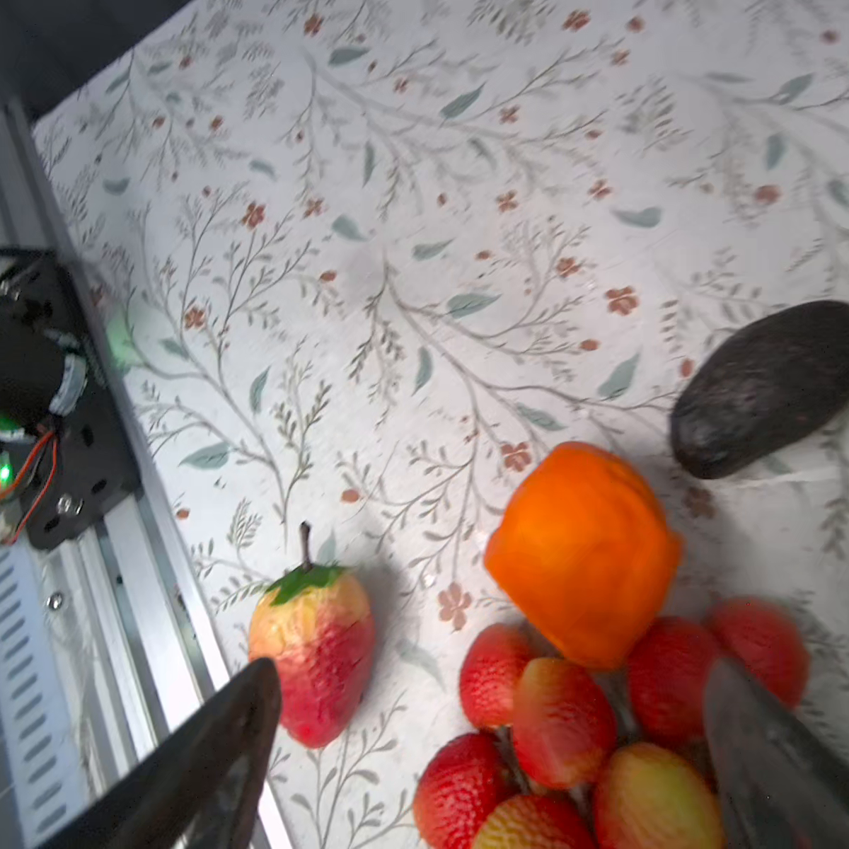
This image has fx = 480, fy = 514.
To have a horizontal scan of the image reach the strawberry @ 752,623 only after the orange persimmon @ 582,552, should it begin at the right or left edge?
Left
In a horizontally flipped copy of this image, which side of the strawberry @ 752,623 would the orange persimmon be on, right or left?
Right
